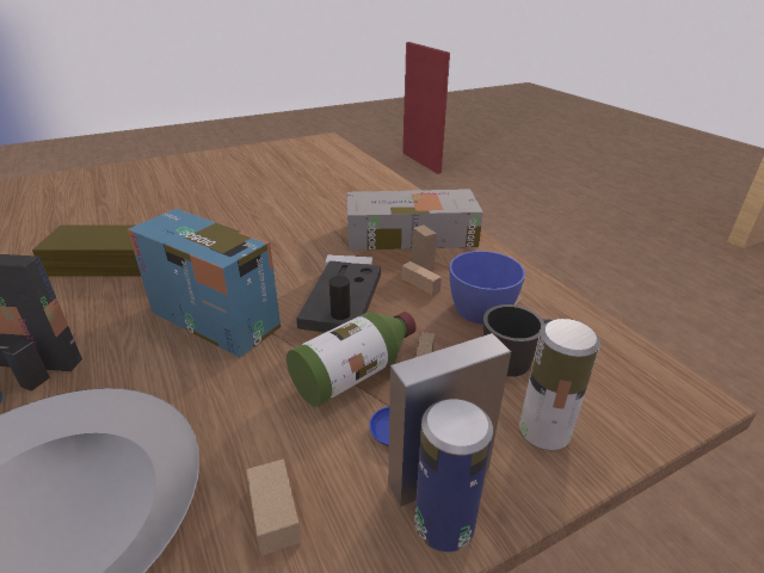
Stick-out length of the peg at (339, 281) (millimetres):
52 millimetres
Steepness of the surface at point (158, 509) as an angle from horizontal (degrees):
23°
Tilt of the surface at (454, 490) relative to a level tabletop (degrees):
90°
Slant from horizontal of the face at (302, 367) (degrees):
89°
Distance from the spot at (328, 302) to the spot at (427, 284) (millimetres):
151 millimetres
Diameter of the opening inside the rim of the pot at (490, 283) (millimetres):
96 millimetres
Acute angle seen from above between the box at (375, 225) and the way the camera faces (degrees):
86°
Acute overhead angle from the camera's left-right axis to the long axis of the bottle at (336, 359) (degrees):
40°
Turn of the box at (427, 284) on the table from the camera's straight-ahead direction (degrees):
44°
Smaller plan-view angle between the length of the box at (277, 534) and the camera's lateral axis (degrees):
70°
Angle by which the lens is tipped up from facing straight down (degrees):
57°
